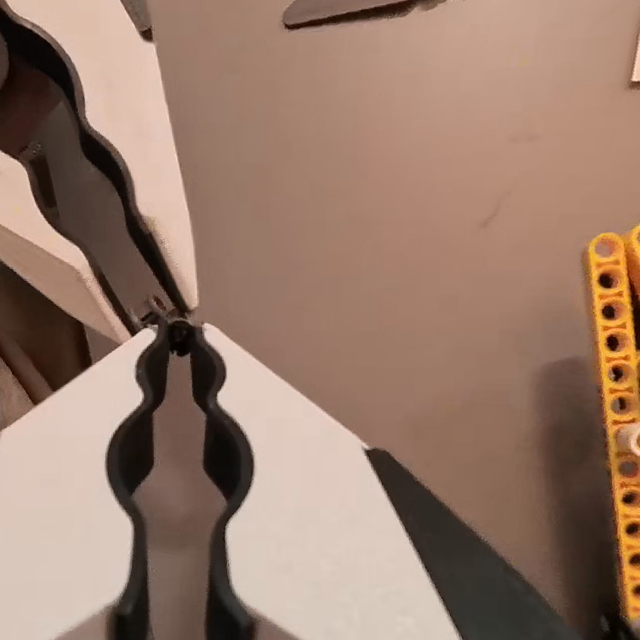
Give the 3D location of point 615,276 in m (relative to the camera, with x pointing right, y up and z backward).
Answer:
(0.071, 0.009, -0.179)

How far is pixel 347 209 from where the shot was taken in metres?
0.230

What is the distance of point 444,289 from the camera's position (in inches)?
8.74

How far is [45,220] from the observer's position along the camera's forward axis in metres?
0.136

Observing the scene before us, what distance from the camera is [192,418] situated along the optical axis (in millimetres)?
224

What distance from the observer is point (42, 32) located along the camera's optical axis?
139 millimetres

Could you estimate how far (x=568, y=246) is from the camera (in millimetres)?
220

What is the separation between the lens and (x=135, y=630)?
0.068 metres

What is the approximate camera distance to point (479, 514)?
0.684 feet

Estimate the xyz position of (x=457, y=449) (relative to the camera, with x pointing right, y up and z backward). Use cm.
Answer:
(4.2, -4.4, -21.3)

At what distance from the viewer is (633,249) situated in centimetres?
17.6

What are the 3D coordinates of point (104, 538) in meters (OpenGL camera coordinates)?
(-0.028, -0.028, -0.072)
